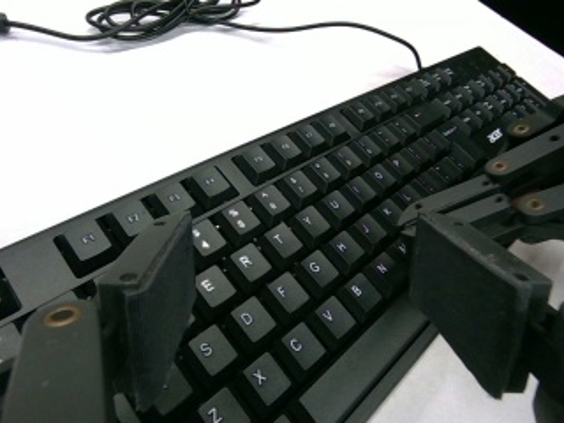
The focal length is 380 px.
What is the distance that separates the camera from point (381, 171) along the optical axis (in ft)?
0.696

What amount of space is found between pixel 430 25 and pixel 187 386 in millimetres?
414

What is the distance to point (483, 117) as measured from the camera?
0.283 meters

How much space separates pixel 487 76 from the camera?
0.323 metres

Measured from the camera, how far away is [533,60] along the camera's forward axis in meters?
0.422

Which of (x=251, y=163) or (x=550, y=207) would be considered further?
(x=251, y=163)

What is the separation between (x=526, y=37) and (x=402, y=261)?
0.432 m

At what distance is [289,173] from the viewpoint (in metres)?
0.194

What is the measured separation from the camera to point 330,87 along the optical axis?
28.5 centimetres

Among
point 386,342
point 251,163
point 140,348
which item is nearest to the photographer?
point 140,348

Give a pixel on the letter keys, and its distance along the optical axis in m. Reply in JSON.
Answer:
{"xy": [312, 222], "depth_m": 0.177}

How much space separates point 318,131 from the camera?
21.9 cm

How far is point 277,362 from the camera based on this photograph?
0.460ft

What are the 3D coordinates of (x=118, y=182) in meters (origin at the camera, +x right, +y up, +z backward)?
(-0.080, 0.014, -0.184)

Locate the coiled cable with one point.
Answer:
(155, 14)

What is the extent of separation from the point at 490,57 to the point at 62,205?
367 mm

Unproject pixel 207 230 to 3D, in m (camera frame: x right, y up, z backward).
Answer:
(-0.031, -0.008, -0.158)

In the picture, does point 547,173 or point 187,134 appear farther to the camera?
point 187,134
